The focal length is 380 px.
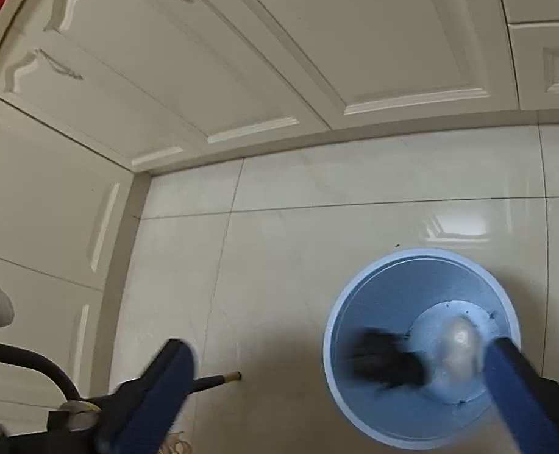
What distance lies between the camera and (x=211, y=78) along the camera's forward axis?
68.4 centimetres

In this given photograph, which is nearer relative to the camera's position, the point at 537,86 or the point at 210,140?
the point at 537,86

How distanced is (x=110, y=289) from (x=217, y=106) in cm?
73.4

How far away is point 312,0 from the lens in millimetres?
458

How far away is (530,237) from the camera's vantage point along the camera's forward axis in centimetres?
56.1

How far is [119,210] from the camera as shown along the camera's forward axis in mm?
1191

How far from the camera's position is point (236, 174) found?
1.042m

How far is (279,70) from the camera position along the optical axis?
62.9 centimetres

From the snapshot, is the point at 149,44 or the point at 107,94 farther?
the point at 107,94

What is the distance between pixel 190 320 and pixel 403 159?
67.2 cm

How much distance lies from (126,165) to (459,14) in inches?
42.09

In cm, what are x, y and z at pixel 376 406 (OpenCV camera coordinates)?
(12.1, 23.6, 44.3)

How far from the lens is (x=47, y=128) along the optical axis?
0.957 m

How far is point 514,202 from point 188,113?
0.713 m

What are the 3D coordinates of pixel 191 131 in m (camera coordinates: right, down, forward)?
(-0.224, -0.237, 0.909)

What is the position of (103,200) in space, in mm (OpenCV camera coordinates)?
(-582, -87, 1140)

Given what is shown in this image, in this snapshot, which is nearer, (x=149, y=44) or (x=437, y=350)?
(x=437, y=350)

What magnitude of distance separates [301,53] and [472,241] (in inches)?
17.80

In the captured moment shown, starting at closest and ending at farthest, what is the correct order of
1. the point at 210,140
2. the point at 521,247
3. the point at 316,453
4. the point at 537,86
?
the point at 537,86
the point at 521,247
the point at 316,453
the point at 210,140

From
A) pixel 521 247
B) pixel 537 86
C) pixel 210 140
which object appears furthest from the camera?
pixel 210 140

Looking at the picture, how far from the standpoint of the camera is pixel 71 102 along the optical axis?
818 millimetres

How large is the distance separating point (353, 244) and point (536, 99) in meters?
0.464

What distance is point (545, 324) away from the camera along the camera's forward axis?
501 millimetres
